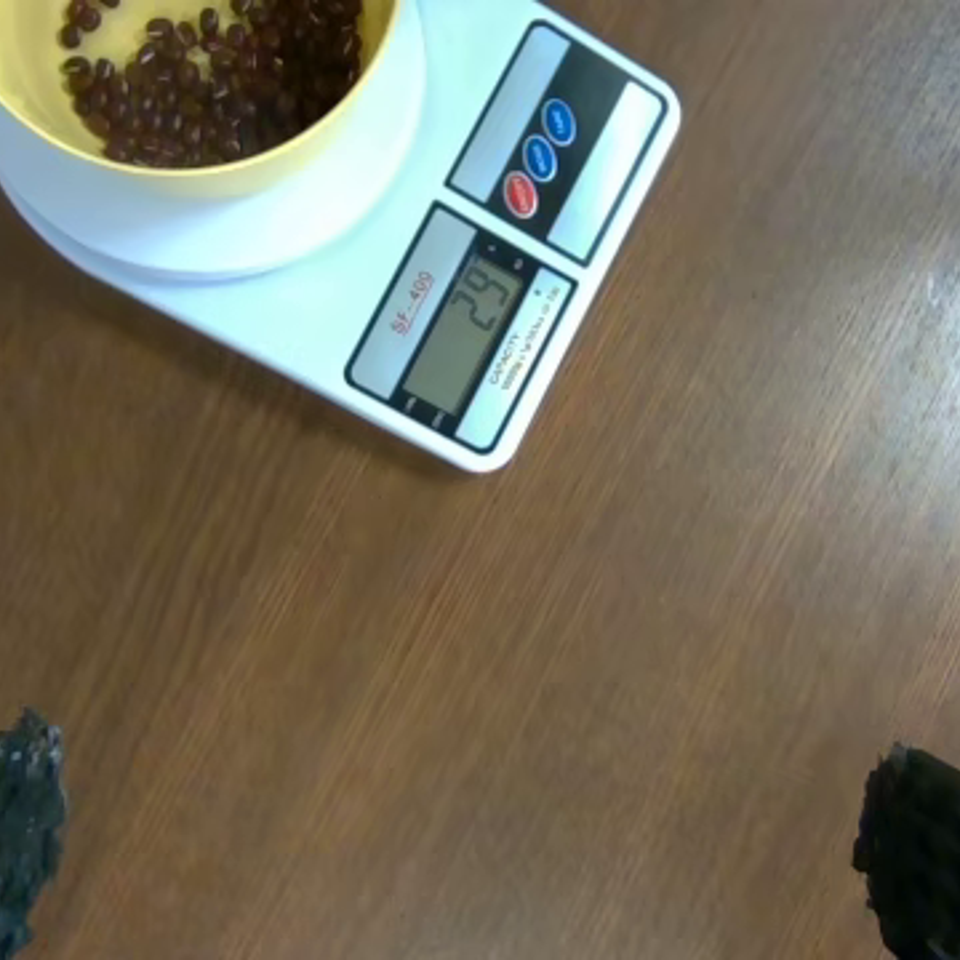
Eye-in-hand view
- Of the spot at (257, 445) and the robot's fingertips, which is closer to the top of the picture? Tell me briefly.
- The spot at (257, 445) is nearer the top of the picture than the robot's fingertips.
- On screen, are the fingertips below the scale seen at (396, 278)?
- Yes.
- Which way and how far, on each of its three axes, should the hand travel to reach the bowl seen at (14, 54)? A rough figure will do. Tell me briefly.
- It's 0.13m to the left, 0.07m up and 0.19m forward.
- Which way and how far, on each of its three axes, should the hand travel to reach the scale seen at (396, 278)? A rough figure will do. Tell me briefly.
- It's 0.03m to the left, 0.01m up and 0.21m forward.
